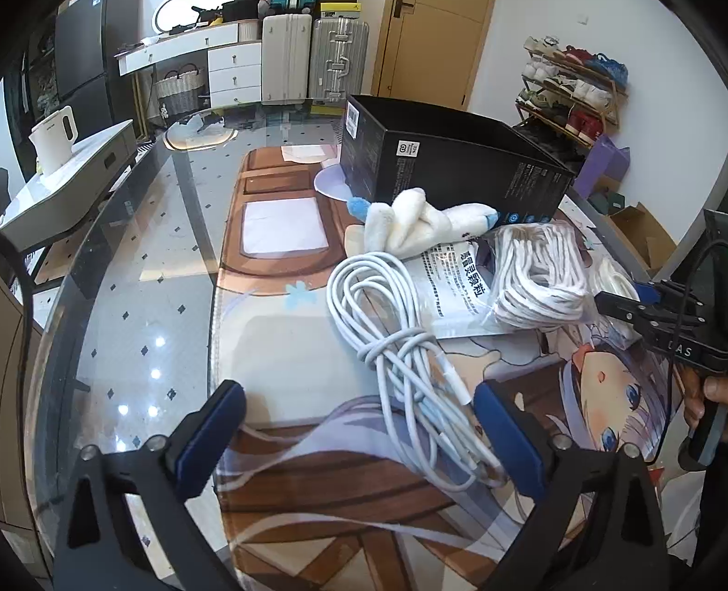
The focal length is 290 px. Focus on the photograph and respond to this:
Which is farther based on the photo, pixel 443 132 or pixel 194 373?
pixel 443 132

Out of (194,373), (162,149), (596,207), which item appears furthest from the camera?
(596,207)

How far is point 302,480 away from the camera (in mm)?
95

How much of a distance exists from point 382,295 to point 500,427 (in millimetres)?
89

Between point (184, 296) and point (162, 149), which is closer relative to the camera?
point (184, 296)

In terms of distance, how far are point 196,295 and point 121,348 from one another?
0.06 meters

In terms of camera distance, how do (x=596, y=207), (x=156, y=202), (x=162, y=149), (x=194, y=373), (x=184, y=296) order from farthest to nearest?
(x=596, y=207), (x=162, y=149), (x=156, y=202), (x=184, y=296), (x=194, y=373)

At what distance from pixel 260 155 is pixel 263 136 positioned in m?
0.10

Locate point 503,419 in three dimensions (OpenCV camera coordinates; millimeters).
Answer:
(47, 41, 81)

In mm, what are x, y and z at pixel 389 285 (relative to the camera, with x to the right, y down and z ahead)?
(13, -5, 140)

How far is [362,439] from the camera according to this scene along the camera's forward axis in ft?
0.36

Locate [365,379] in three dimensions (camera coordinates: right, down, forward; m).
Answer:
(0.001, 0.039, 0.129)

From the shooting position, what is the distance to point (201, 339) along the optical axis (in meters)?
0.13

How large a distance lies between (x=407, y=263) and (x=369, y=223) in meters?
0.04

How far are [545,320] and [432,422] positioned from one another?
2.99 inches

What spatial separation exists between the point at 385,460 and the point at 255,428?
57mm

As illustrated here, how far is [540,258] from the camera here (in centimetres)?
14.5

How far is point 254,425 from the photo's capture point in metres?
0.11

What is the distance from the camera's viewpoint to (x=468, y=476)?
0.10 metres

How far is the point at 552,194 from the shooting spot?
193 millimetres

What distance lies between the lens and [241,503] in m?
0.08

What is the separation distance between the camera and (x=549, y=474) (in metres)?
0.05

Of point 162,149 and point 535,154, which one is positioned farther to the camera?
point 162,149
